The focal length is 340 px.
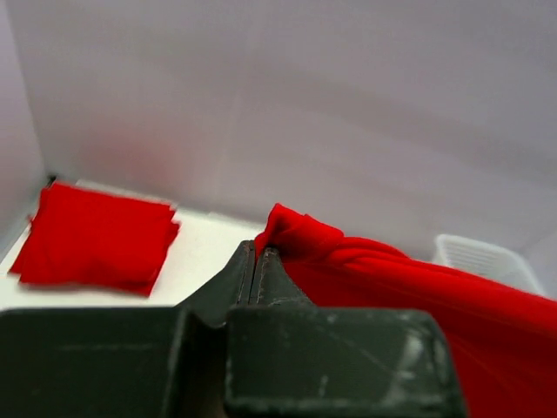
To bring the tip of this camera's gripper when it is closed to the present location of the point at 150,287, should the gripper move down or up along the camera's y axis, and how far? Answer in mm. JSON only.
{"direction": "down", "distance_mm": 124}

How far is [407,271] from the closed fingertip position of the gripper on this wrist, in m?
0.074

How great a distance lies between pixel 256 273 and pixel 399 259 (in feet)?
0.312

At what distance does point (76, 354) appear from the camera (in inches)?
1.27

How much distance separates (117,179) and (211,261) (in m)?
0.290

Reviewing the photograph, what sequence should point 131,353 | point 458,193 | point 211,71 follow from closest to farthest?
point 131,353 < point 211,71 < point 458,193

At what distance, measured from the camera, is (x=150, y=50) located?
567mm

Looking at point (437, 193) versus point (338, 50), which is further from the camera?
point (437, 193)

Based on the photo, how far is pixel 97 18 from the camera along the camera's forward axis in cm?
53.5

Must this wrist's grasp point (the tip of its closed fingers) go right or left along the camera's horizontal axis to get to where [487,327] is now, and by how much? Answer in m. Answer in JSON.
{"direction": "right", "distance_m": 0.112}

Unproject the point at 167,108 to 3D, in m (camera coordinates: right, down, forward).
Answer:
(-0.197, -0.196, 0.643)

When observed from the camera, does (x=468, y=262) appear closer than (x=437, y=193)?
No

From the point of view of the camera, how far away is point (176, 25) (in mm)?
539

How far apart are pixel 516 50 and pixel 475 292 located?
0.568 metres

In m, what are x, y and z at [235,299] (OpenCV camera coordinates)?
(-0.009, 0.022, 0.086)

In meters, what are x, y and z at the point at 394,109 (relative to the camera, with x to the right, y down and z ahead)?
(0.226, -0.190, 0.627)

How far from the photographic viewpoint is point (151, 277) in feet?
2.017

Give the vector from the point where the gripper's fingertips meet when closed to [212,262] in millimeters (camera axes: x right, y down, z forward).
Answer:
(-121, 91, 581)

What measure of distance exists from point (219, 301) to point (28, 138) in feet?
2.517

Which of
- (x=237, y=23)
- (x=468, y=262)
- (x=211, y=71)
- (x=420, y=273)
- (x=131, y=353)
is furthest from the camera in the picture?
(x=468, y=262)

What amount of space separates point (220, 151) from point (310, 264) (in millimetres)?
574

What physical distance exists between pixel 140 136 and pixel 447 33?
0.580 m

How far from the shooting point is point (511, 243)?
88.1 centimetres

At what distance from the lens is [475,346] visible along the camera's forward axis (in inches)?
6.79

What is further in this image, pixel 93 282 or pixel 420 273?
pixel 93 282

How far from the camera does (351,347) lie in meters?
0.033

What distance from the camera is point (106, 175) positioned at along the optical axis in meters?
0.770
